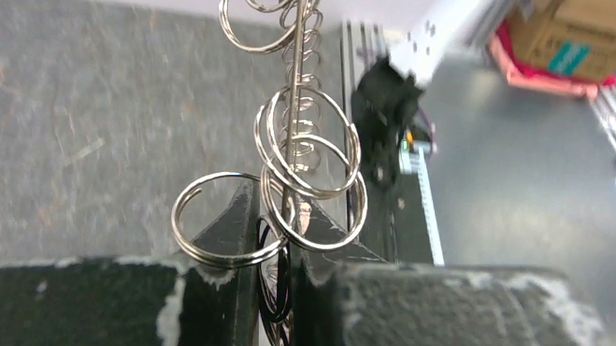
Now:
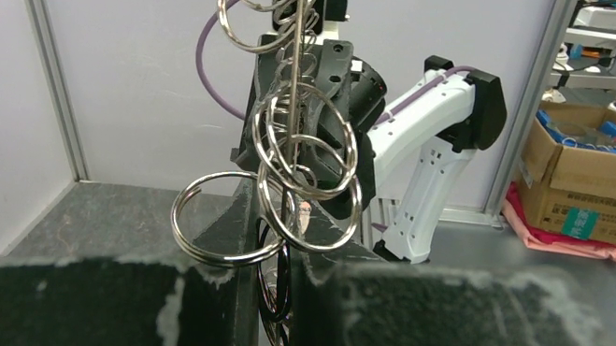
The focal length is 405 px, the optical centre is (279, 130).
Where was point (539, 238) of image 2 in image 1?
[523, 72]
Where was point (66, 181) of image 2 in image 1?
out of view
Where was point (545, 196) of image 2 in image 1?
[544, 27]
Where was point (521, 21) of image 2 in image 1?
out of view
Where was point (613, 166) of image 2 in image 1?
out of view
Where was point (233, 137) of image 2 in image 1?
out of view
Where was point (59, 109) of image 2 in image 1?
out of view
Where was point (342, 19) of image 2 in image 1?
out of view
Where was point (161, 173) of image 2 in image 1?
out of view
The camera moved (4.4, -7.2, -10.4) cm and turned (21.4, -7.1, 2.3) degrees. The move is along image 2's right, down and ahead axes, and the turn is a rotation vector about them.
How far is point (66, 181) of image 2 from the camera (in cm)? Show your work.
Match in image 1: out of view, so can't triangulate
Depth by eye ~ 101.6 cm
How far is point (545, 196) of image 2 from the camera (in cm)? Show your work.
Match in image 1: (544, 27)
Lens distortion: small
Corrected for the turn = (544, 27) rotated by (-21.4, 7.1, -2.3) degrees = (611, 166)
Parallax in x = 611 - 545 = 66 px
Pixels from centre = 611 - 279 = 332 px
Depth = (focal length * move right - pixels from centre * move ahead) / parallax = (405 * 4.4 - 332 * (-10.4)) / 66 = (1782 - (-3452.8)) / 66 = 5234.8 / 66 = 79.3 cm
